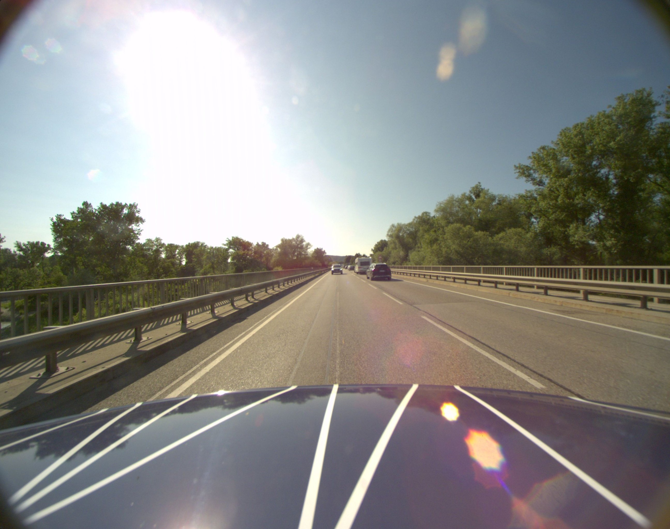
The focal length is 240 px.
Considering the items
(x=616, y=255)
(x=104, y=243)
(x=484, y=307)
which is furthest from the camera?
(x=104, y=243)

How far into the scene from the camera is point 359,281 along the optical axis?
24.4 metres

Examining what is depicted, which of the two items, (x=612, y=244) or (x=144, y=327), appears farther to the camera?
(x=612, y=244)

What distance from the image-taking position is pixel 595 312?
644 centimetres

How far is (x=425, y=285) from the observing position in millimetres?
17075

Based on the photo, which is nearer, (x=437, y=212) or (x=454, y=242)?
(x=454, y=242)

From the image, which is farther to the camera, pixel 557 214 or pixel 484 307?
pixel 557 214

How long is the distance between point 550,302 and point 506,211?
3834 centimetres

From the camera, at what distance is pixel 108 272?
7301 centimetres

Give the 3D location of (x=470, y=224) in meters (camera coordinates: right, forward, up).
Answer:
(22.41, 39.42, 7.22)

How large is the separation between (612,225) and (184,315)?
61.3 metres

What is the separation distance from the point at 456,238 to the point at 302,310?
21.1 m

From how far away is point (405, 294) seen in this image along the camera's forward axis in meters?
12.9

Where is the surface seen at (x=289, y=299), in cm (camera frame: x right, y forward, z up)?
(-240, 1203, -165)

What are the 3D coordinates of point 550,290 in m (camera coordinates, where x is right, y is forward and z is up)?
(7.14, 7.85, -0.79)

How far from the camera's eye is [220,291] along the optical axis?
32.3ft

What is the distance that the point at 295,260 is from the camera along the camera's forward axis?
257ft

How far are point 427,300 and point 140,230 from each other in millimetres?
93931

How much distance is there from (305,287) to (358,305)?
9077 millimetres

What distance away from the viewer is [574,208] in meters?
41.6

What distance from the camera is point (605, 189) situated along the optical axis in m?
38.3

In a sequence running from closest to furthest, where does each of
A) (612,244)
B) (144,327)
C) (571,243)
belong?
(144,327)
(612,244)
(571,243)

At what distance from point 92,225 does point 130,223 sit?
895cm
